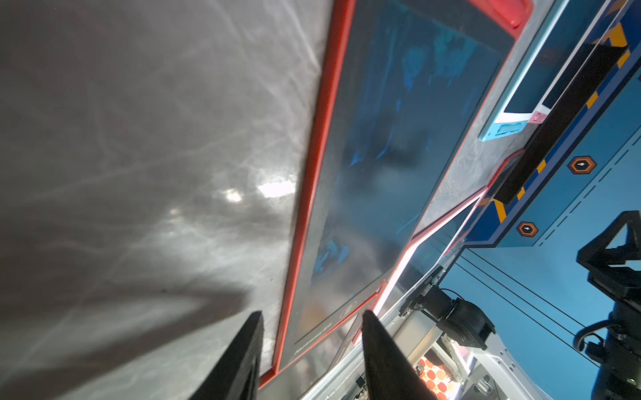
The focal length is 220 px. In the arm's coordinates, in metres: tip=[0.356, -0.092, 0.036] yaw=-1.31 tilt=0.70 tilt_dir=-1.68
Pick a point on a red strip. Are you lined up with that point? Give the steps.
Red strip: pixel (339, 27)
Spot straight below the gripper: (286, 285)
Offset right in the image ≈ 0.023 m
Offset up in the image ≈ 0.093 m
Image right, in the arm's axes = (cos(yaw), sin(yaw)) = (cos(-1.31), sin(-1.31)) = (0.258, -0.966)
Image up, in the arm's axes = (-sin(yaw), cos(yaw)) = (0.966, 0.258)
Move = offset right · image right + offset up · image up = 0.023 · (0.258, -0.966) + 0.093 · (0.966, 0.258) = (0.096, 0.002) m
Target = tip + move = (0.356, -0.092) + (0.096, 0.002) = (0.452, -0.090) m
Distance to move = √(0.096² + 0.002²) = 0.096 m
Lined up (within 0.02 m)? 0.096 ≥ 0.02, so no
